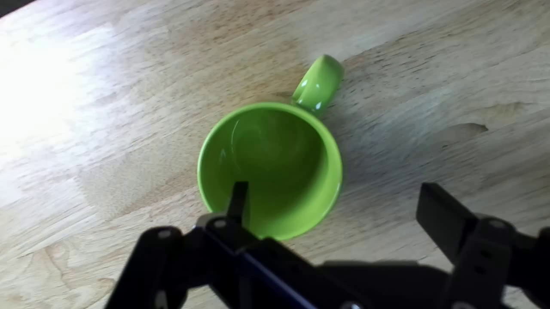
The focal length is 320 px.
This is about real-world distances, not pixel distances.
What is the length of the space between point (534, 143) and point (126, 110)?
0.354 metres

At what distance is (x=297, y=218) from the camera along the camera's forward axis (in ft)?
0.678

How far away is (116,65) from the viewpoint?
261 mm

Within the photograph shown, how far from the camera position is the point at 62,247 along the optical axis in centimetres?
30.5

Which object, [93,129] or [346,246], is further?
[346,246]

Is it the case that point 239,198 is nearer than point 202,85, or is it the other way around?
point 239,198

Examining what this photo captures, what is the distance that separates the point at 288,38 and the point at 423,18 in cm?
10.8

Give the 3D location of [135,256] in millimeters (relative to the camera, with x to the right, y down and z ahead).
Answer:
(-43, 31, 97)

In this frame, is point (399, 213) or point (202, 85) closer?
point (202, 85)

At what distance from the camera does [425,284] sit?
0.088m

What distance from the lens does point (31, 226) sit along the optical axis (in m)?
0.300

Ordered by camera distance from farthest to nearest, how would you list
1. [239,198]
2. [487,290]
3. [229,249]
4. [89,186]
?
[89,186] > [239,198] > [229,249] > [487,290]

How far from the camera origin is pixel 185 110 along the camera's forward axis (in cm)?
27.0

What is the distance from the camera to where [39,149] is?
281mm

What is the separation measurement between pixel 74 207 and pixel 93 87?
114 millimetres

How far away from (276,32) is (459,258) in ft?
0.702

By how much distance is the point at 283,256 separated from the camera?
91 mm

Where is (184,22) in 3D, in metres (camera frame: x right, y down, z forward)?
(-0.074, -0.107, 0.252)

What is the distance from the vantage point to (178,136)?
0.904 ft

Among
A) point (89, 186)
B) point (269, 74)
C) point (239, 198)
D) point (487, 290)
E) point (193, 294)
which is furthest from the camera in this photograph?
point (193, 294)

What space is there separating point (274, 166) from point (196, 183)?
74mm

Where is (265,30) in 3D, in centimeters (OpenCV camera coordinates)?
(-0.9, -10.1, 25.3)
